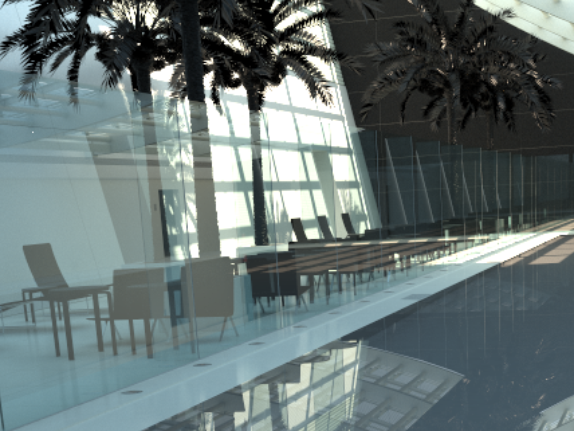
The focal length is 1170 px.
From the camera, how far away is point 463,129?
146 feet

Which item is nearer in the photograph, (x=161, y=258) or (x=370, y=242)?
(x=161, y=258)

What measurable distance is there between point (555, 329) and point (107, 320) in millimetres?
5644

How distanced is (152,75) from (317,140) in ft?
41.7

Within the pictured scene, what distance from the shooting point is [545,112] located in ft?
135

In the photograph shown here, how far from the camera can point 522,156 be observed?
1568 inches

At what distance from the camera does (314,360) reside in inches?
486

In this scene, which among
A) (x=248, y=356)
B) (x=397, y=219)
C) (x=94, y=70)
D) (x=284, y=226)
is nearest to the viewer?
(x=248, y=356)

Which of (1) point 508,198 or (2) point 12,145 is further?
(1) point 508,198

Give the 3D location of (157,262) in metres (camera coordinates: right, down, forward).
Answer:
(-1.27, 0.46, 11.84)

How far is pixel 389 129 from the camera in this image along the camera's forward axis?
152 feet

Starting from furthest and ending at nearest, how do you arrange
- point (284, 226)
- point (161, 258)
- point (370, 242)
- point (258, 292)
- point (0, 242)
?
point (370, 242)
point (284, 226)
point (258, 292)
point (161, 258)
point (0, 242)

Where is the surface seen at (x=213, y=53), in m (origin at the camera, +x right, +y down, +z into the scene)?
(-1.27, -2.72, 22.05)

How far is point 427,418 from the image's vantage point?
8.63m

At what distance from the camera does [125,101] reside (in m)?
11.5

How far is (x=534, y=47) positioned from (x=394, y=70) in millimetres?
12074

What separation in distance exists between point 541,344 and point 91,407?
5.09 meters

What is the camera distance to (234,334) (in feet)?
44.9

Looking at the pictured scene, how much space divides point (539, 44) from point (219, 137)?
32894mm

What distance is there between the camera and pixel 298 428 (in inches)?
336

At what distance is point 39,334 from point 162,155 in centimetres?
313

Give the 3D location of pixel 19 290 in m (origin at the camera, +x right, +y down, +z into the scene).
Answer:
(-2.08, 0.58, 9.34)
